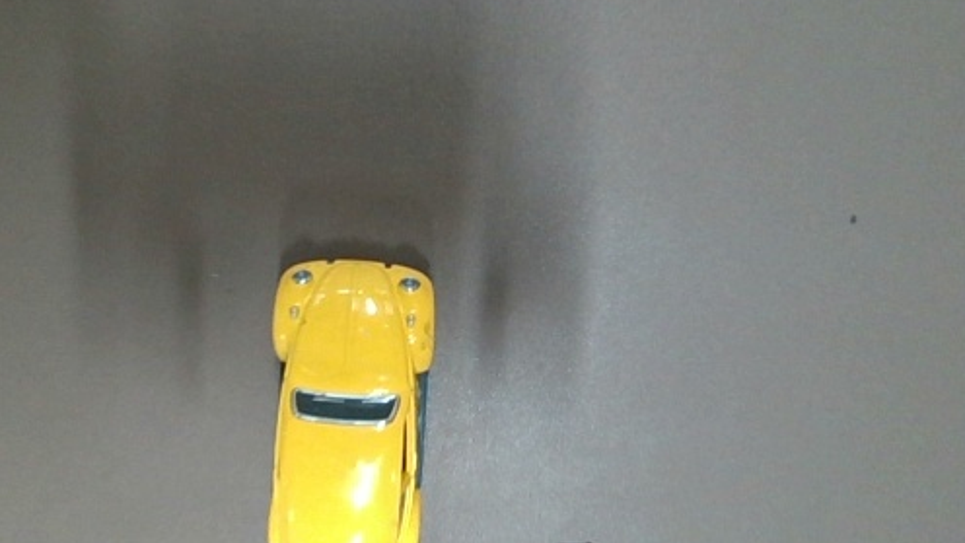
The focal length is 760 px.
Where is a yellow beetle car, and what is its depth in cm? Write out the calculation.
Pixel: (353, 320)
Endpoints: (276, 429), (422, 432)
Span in the image = √((422 - 276)² + (432 - 429)²) = 146 px
Physical span ≈ 3.8 cm
Depth = focal length · physical span / span in the image = 760 · 3.8 / 146 = 19.8 cm
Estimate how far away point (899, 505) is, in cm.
22.5
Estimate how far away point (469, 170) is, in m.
0.217
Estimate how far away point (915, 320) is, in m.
0.218
